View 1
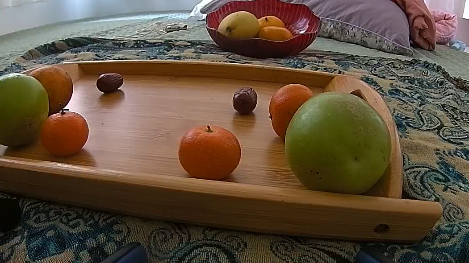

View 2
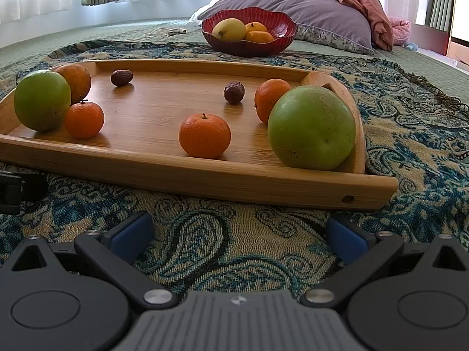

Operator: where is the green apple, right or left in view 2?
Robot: Right.
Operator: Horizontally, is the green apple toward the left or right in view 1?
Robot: Right.
